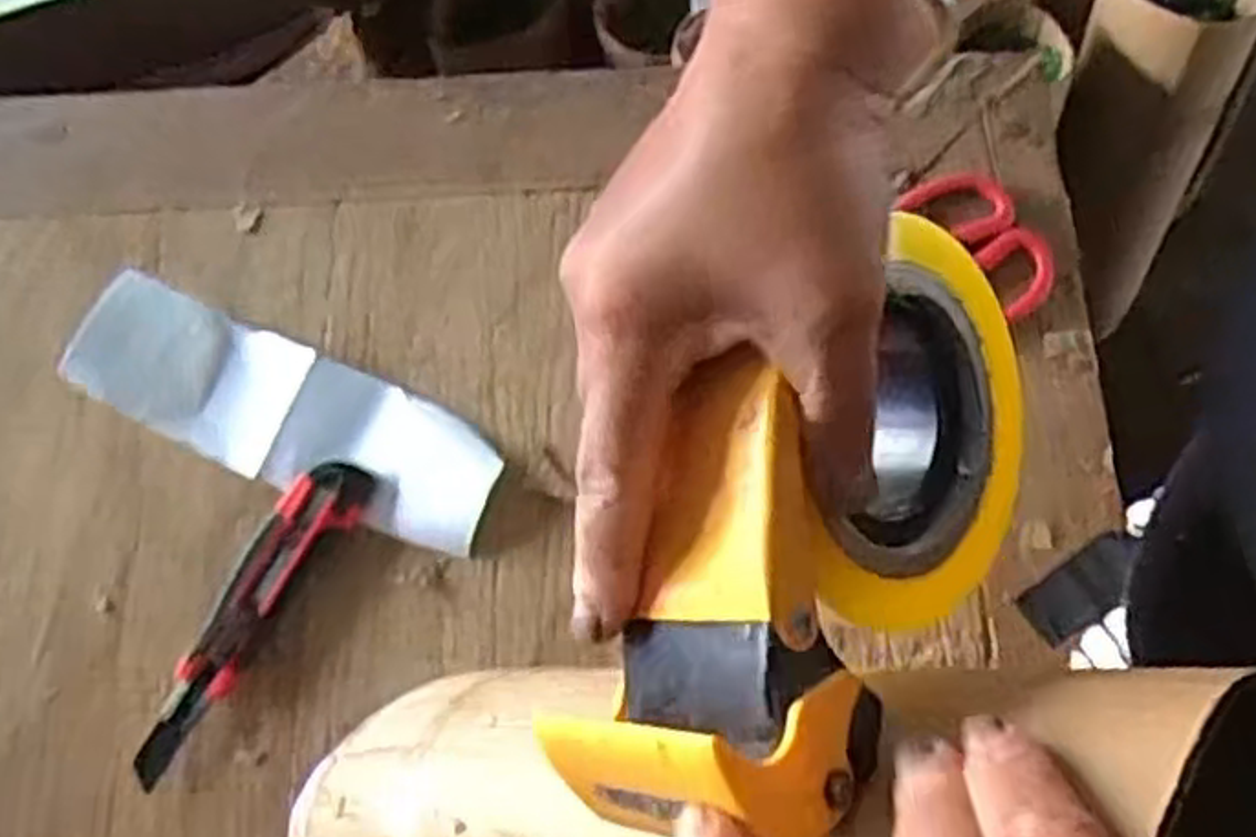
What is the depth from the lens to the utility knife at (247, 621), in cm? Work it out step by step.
Edges: (361, 469), (132, 767)
True span parallel to the image plane ≈ 20.2 cm
Span in the image = √((361 - 132)² + (767 - 469)²) = 376 px
Focal length ≈ 1160 px
Depth = focal length · true span / span in the image = 1160 · 20.2 / 376 = 62.3 cm
